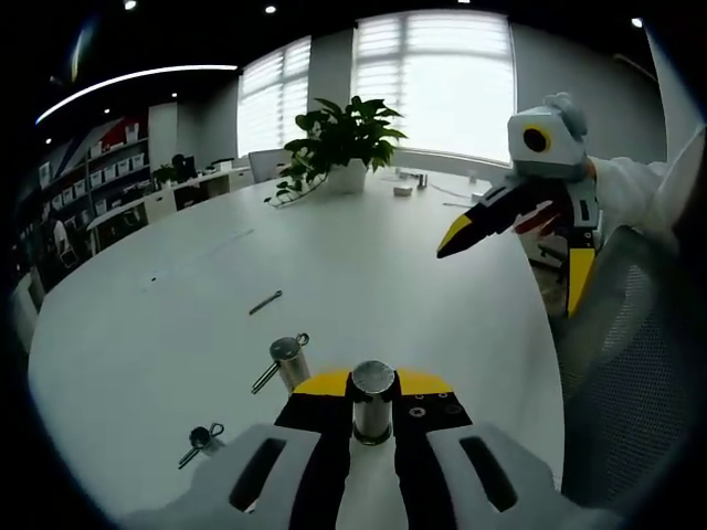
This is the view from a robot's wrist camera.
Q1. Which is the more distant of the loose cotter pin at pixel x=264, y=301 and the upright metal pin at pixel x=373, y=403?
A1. the loose cotter pin

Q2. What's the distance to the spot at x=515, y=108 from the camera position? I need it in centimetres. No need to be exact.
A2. 144 centimetres

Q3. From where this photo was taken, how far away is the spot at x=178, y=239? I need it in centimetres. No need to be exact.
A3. 45 centimetres

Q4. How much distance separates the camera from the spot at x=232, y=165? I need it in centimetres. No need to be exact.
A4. 325 centimetres

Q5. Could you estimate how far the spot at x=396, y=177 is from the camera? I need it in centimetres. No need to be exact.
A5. 123 centimetres

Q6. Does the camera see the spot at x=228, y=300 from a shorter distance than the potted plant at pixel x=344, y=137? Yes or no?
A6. yes

